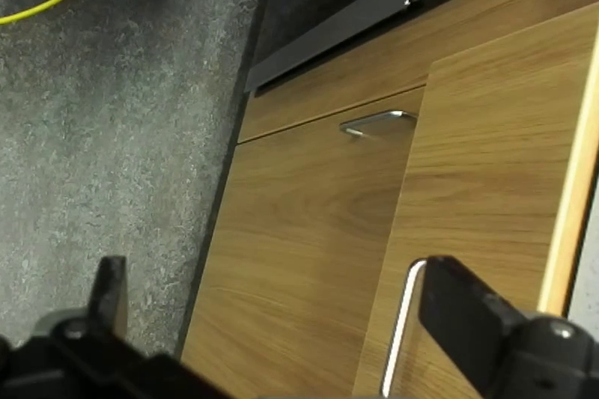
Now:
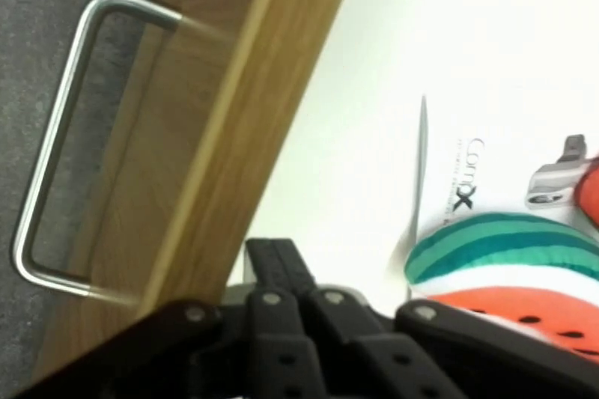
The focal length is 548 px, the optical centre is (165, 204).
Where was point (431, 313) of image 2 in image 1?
on the gripper
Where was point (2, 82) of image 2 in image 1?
out of view
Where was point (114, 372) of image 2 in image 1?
on the gripper
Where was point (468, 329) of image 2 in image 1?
on the gripper
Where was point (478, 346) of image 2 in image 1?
on the gripper
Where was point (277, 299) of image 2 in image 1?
on the gripper
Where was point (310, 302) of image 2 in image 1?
on the gripper
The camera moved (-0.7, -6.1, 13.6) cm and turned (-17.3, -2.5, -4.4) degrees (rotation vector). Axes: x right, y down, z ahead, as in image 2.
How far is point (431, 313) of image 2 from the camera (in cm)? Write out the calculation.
Same point in image 1: it moves with the camera, so can't triangulate
Depth ≈ 11.8 cm
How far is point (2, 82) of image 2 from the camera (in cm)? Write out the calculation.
Same point in image 1: out of view, so can't triangulate
Depth ≈ 92.7 cm
